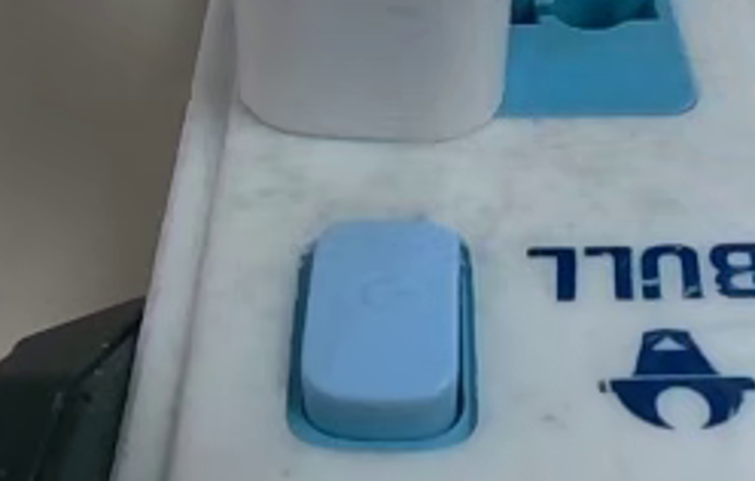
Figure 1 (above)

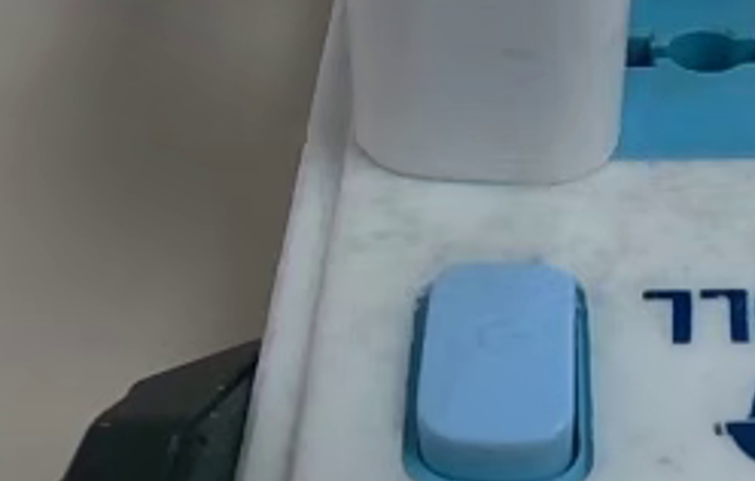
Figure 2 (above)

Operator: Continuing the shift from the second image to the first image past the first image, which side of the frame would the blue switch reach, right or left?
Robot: left
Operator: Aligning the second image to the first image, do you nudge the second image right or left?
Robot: left
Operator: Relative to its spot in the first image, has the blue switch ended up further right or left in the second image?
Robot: right
